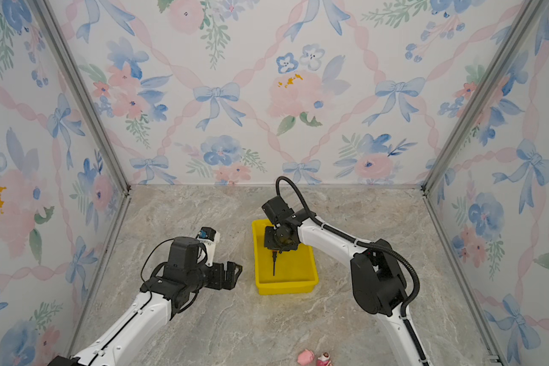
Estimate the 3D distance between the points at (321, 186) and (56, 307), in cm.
95.9
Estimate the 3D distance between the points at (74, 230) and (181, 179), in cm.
43.8
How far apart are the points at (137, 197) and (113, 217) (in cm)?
11.7
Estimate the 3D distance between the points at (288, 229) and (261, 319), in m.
0.30
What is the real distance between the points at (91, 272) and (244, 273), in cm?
51.1
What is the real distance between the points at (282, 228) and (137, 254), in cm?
52.9
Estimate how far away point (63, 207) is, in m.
0.88
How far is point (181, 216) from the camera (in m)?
1.14
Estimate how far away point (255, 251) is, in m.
0.96
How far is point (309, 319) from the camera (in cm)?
90.3
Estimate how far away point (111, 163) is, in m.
1.14
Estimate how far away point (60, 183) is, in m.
0.87
